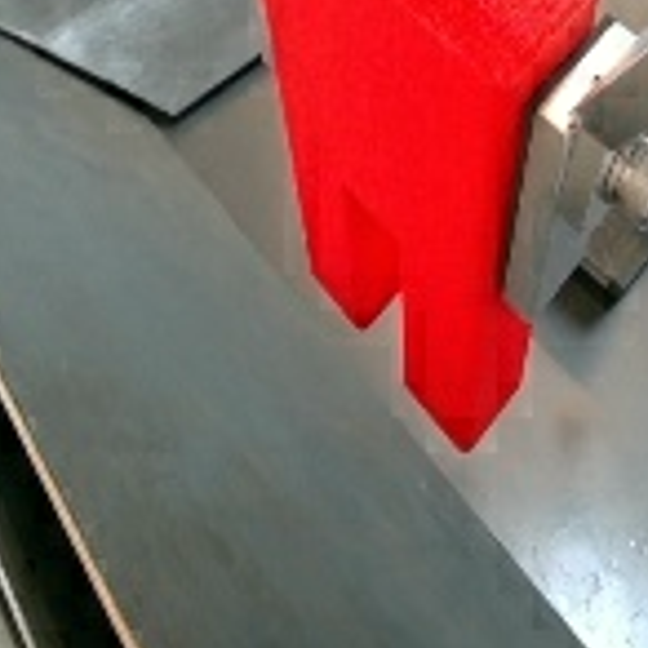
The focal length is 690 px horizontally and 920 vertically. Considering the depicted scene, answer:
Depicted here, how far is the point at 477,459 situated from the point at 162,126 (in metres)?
0.298

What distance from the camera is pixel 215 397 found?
0.300m

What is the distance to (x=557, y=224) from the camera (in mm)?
113

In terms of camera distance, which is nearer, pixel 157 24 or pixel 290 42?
pixel 290 42

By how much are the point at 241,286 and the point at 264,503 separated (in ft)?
0.470

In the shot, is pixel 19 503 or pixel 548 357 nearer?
pixel 19 503

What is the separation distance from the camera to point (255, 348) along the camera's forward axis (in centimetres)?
34.9

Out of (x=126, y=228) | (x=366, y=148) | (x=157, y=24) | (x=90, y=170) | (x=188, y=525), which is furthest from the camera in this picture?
(x=157, y=24)

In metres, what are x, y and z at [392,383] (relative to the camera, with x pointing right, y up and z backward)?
(0.040, -0.026, -0.400)

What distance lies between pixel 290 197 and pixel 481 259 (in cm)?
35.5

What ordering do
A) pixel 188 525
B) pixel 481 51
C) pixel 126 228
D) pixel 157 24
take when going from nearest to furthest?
pixel 481 51
pixel 188 525
pixel 126 228
pixel 157 24

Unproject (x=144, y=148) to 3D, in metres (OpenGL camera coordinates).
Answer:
(-0.118, 0.087, -0.464)

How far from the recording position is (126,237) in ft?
1.182

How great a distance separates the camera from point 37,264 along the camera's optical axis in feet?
0.983

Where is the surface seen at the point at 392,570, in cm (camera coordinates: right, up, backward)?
(2.8, -7.4, -28.0)

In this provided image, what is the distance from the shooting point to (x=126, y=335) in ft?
0.979

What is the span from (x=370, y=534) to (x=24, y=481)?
131 millimetres

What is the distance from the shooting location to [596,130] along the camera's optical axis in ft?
0.323

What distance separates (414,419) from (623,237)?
16.3 centimetres

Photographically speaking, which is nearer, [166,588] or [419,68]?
[419,68]

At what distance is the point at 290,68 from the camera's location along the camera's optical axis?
0.148m

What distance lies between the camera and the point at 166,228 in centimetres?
39.3

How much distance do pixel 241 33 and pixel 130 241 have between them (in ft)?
0.726
